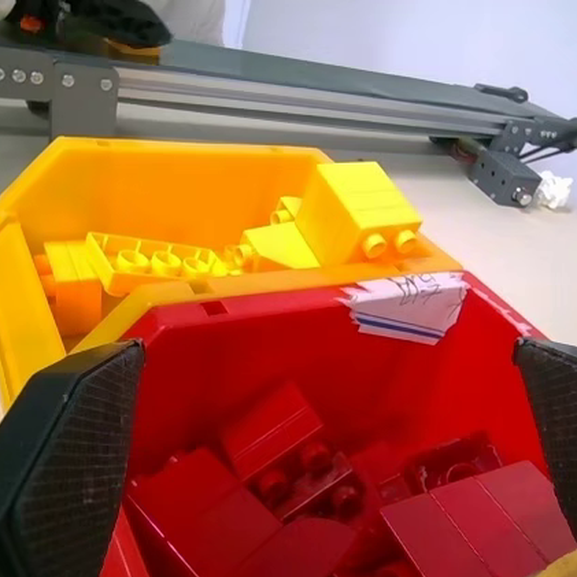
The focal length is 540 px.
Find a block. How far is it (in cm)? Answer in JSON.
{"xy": [355, 218], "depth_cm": 20.9}
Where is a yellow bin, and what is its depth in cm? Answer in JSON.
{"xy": [111, 229], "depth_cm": 24.5}
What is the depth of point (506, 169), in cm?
54.0
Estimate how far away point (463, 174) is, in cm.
58.9
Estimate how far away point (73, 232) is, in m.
0.236
